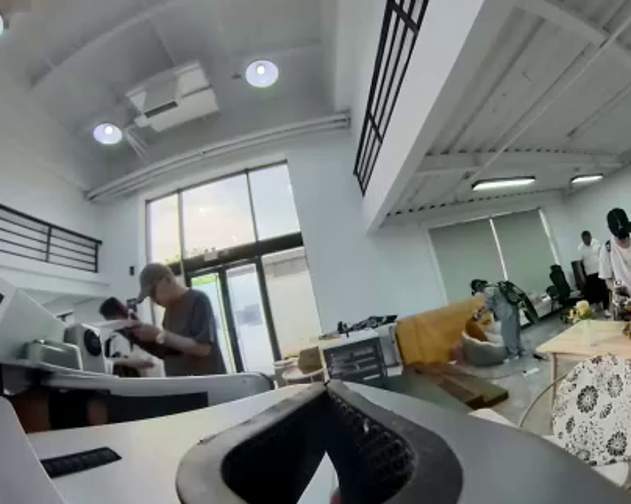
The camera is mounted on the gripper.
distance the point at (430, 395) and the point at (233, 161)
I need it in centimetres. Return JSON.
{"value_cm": 511.2}
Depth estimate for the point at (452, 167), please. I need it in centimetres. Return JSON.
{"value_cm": 236.4}
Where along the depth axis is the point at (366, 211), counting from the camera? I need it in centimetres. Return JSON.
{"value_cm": 379.4}
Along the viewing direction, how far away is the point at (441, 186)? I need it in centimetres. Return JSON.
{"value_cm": 331.3}
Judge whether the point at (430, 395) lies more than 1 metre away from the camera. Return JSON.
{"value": true}
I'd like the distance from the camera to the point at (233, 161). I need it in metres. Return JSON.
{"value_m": 4.605}
